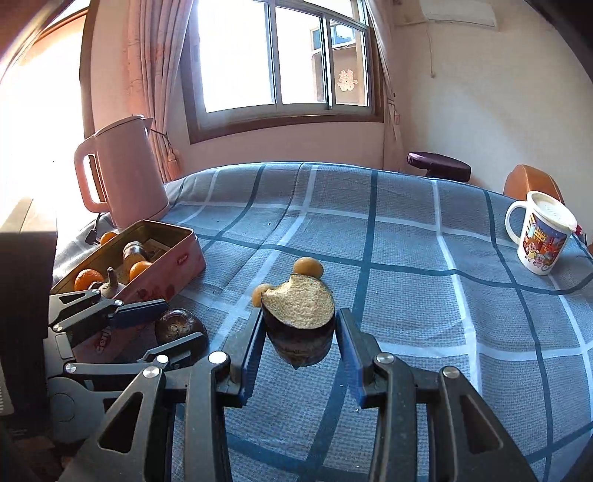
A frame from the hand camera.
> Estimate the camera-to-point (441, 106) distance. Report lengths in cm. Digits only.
156.9
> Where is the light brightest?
At the windows, which are overexposed.
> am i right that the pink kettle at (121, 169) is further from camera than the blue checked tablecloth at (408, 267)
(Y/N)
Y.
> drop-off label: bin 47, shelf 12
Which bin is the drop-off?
Bin 47.
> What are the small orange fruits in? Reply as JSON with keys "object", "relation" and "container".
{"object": "small orange fruits", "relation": "in", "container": "pink box"}
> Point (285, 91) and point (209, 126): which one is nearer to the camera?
point (209, 126)
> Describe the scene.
A black gripper is reaching over a table covered with a blue checked cloth, with a dark-skinned, pale-fleshed cut piece between its jaws. A pink kettle and a pink box of small items are on the left, and a colourful patterned mug is on the right. Behind the table are a window with pink curtains and a pale wall.
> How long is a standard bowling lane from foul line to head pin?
It is 60 feet, or about 18.3 metres, from the foul line to the head pin.
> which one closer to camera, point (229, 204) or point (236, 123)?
point (229, 204)
